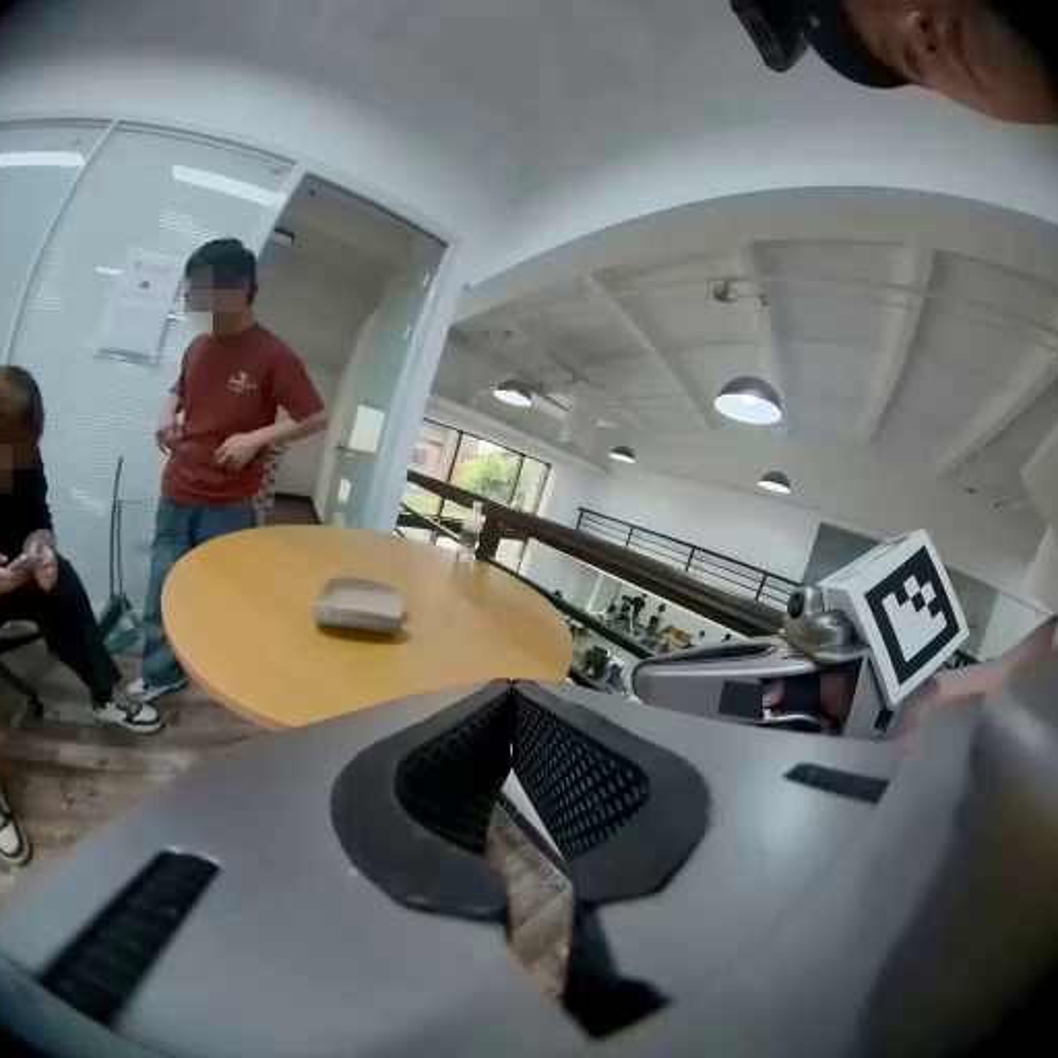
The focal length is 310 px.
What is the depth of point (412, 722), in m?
0.07
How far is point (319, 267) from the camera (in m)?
2.83
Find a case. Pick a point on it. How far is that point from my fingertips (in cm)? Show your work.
Where the fingertips would meet: pixel (529, 670), depth ≈ 11.0 cm
Case: pixel (358, 606), depth ≈ 51.9 cm
Ahead = object depth - fingertip depth = 51.9 - 11.0 = 40.9 cm
Right of the fingertips ≈ -27.7 cm
Down from the fingertips ≈ 8.9 cm
Total distance = sqrt(ahead^2 + right^2 + down^2) = sqrt(40.9^2 + (-27.7)^2 + 8.9^2) = 50.2 cm
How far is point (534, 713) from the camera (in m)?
0.09
